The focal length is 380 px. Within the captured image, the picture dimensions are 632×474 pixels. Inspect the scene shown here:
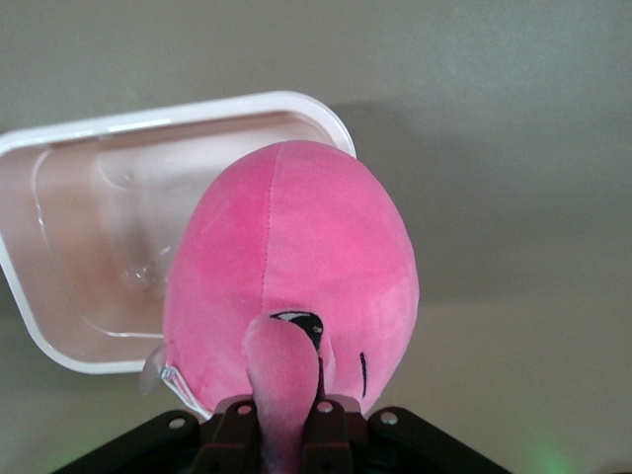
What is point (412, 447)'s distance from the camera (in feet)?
0.317

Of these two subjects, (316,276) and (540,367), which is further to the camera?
(540,367)

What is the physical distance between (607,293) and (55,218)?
656 mm

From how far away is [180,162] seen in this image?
0.448m

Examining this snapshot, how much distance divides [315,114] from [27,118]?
37.0cm

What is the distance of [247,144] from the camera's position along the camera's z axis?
43.8 centimetres

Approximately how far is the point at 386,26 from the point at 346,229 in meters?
0.305

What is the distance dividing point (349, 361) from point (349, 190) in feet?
0.294

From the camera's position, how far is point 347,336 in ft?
0.568

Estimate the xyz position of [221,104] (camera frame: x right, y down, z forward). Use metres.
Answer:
(-0.074, -0.103, 0.291)

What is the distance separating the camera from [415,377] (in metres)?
0.532

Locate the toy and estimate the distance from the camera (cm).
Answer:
(296, 257), 17.8 cm

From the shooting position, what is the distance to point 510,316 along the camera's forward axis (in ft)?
1.631

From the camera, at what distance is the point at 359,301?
0.185m

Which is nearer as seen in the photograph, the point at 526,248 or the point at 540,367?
the point at 526,248

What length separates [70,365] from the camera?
373mm

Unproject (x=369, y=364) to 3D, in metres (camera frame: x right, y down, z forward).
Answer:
(0.025, 0.062, 0.187)

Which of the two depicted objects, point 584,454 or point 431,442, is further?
point 584,454
